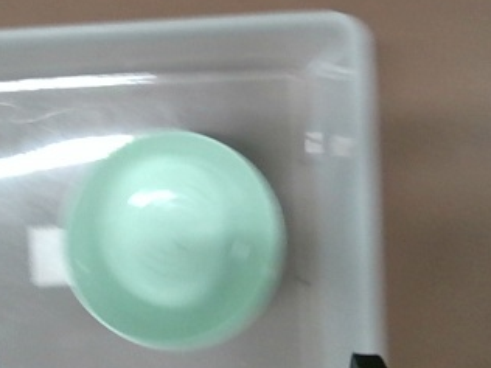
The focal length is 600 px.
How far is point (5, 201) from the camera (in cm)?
37.2
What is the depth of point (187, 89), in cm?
37.2
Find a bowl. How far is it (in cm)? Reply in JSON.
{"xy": [173, 238], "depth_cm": 37.2}
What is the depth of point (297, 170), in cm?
37.4
